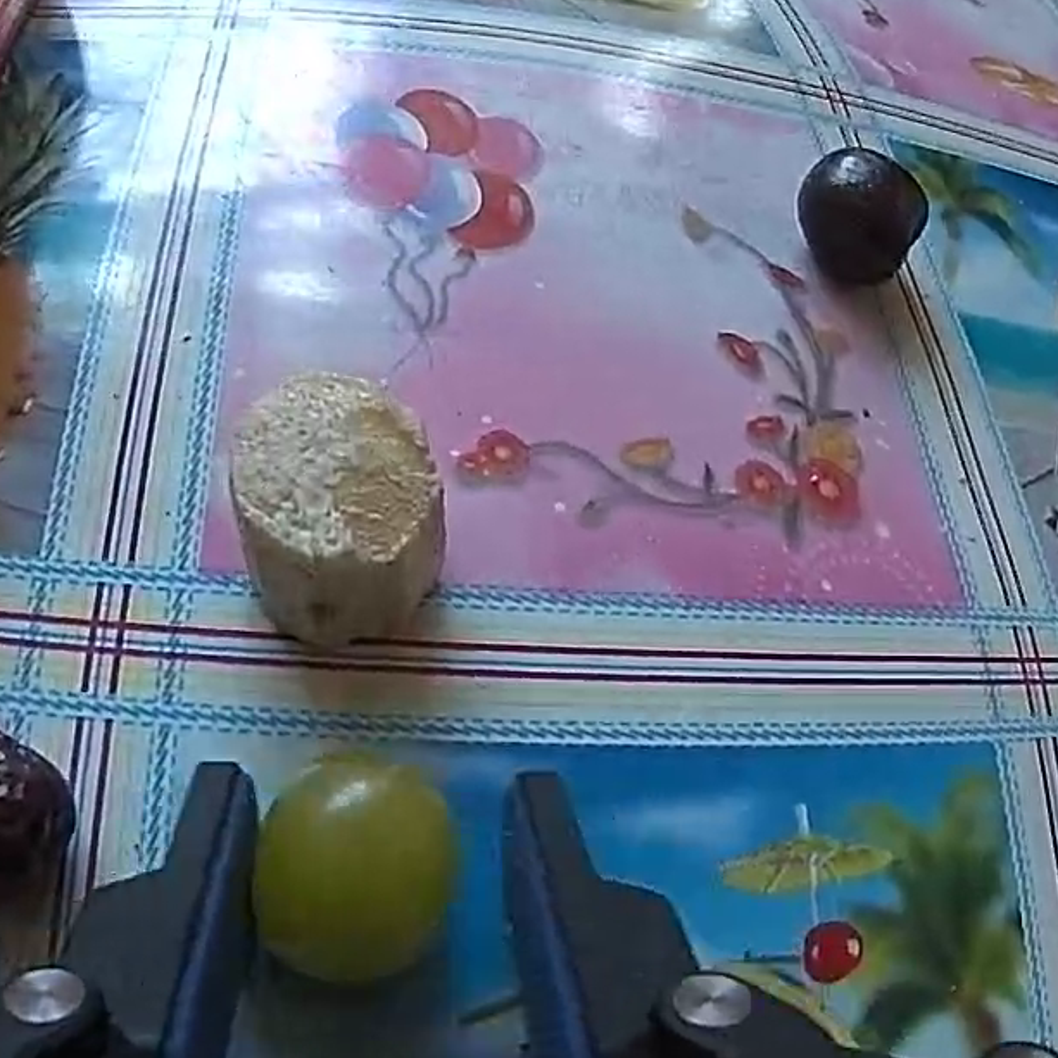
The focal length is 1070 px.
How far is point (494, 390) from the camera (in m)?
0.166
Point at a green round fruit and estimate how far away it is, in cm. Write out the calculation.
Location: (358, 848)
Edge pixels: (256, 854), (454, 884)
Span in pixels = √((454 − 256)² + (884 − 854)²) = 200 px
Physical span ≈ 2.1 cm
Distance = focal length × physical span ÷ span in pixels = 1070 × 2.1 ÷ 200 = 11.2 cm
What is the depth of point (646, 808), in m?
0.133
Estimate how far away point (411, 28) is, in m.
0.218
